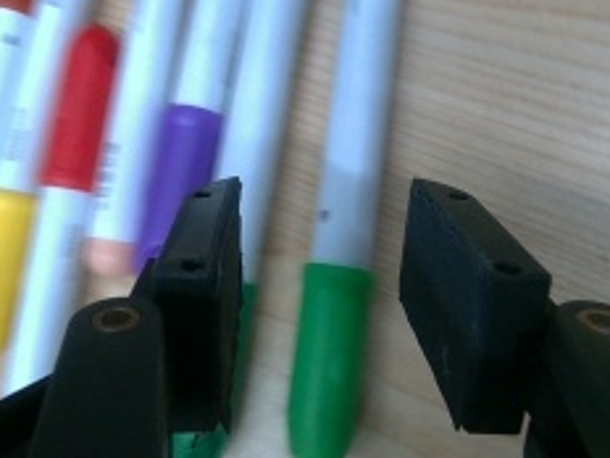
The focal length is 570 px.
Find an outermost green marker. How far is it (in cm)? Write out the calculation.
Position in the image: (348, 190)
Edge pixels: (318, 193), (376, 200)
Span in the image = √((376 - 318)² + (200 - 193)²) = 58 px
Actual span ≈ 1.4 cm
Depth = focal length · actual span / span in the image = 570 · 1.4 / 58 = 13.8 cm
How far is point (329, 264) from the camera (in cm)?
13.4
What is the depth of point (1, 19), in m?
0.17
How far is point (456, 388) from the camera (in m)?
0.08
